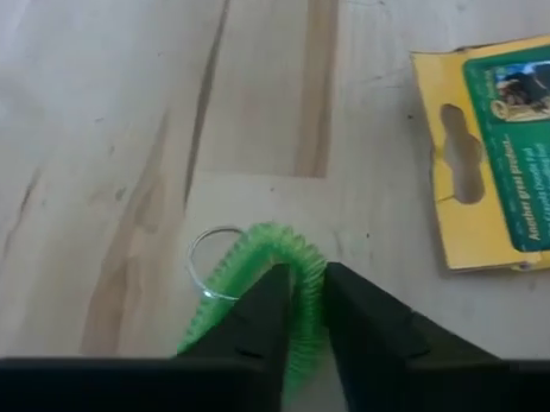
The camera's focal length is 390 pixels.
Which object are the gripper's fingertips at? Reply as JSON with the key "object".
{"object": "green coil"}

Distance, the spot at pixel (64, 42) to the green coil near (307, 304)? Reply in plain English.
The real-world distance between the spot at pixel (64, 42) and the green coil near (307, 304) is approximately 13.6 centimeters.

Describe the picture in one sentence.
Dark gripper fingers reach over a green coil with a metal ring on a light wooden surface, with a yellow and green card package at the upper right.

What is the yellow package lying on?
The yellow package is lying on a light wooden surface.

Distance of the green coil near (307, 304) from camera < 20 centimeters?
yes

